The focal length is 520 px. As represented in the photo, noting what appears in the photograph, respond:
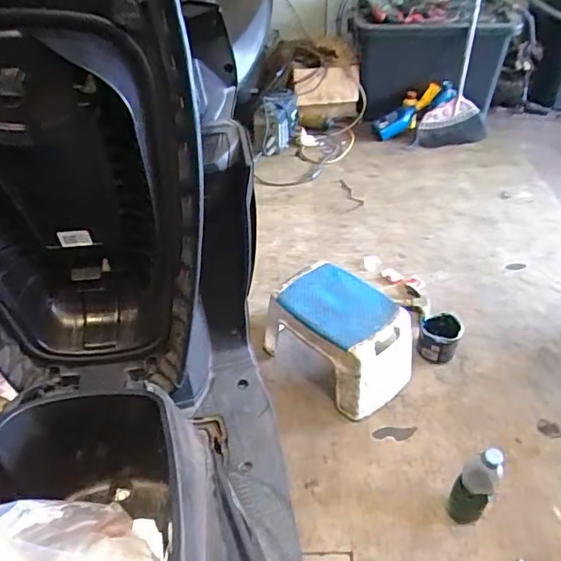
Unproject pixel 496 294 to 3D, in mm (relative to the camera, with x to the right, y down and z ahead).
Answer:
(642, 42, 1545)

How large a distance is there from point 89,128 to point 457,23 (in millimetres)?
1806

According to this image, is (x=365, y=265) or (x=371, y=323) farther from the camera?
(x=365, y=265)

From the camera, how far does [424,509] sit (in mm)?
1106

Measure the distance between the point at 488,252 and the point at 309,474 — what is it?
0.96 m

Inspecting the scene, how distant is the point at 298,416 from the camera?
1294mm

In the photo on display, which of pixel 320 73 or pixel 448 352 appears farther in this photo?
pixel 320 73

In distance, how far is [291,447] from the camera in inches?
48.53

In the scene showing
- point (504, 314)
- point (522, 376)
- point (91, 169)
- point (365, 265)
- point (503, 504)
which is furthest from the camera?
point (365, 265)

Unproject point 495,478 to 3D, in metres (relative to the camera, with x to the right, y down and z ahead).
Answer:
(0.394, 0.364, 0.957)

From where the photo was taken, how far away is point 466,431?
48.85 inches

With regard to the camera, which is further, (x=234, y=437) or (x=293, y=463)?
(x=293, y=463)

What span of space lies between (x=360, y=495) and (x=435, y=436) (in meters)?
0.24

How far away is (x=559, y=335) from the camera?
141.9 cm

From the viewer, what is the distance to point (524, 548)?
3.338 feet

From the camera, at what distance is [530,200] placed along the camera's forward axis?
187.0cm

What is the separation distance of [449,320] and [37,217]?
109.9cm

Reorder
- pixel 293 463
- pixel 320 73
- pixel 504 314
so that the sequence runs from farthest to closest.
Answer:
pixel 320 73
pixel 504 314
pixel 293 463

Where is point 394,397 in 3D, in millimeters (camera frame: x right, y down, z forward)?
(287, 294, 1306)

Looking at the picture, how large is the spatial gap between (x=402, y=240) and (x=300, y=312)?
24.80 inches

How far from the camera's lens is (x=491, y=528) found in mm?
1048

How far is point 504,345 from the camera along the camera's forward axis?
140.7 cm

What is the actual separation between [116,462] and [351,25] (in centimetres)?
195.6
